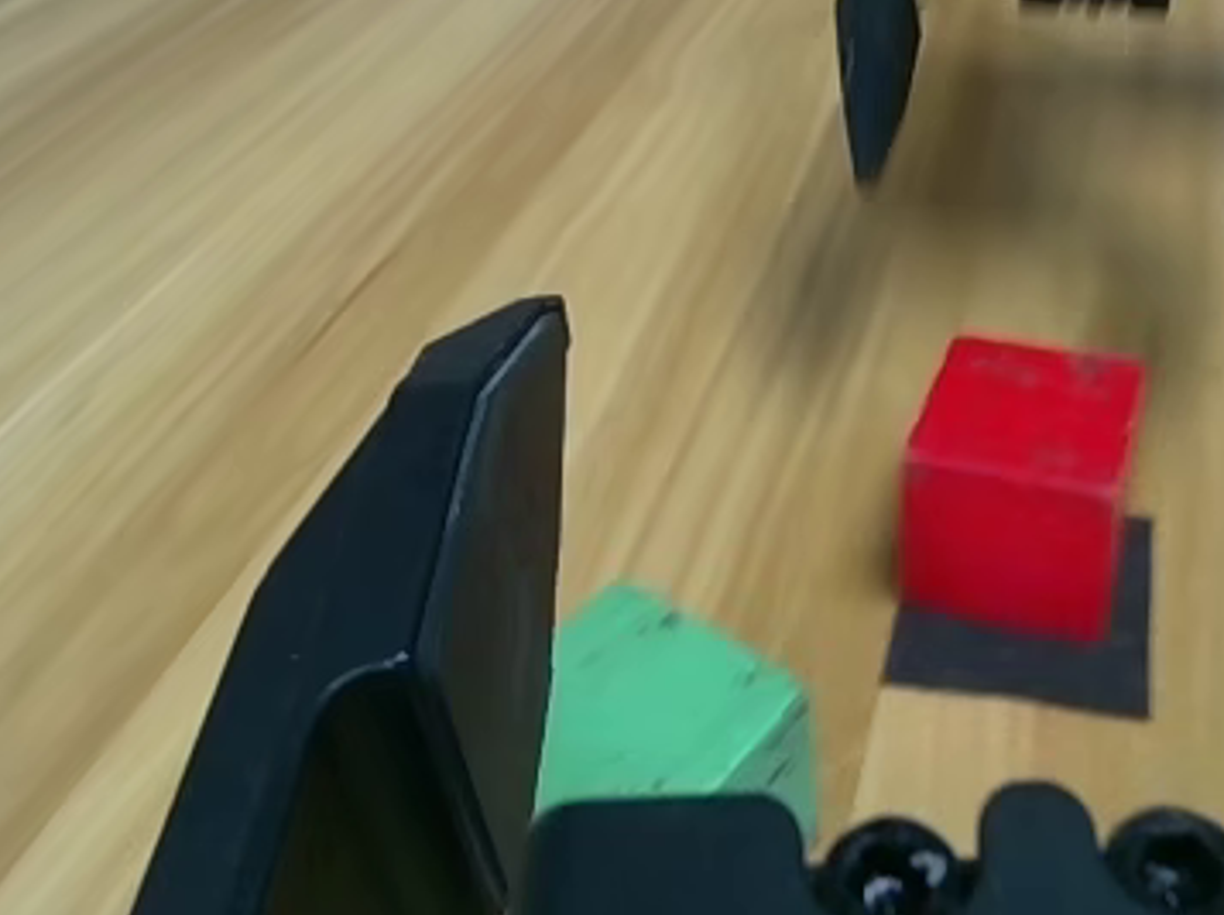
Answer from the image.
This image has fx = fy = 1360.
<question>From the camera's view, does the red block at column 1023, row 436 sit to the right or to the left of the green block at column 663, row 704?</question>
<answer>right</answer>
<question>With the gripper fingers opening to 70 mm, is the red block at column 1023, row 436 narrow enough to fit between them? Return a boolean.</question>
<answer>true</answer>
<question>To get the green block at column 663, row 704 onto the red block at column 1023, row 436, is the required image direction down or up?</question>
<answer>up</answer>
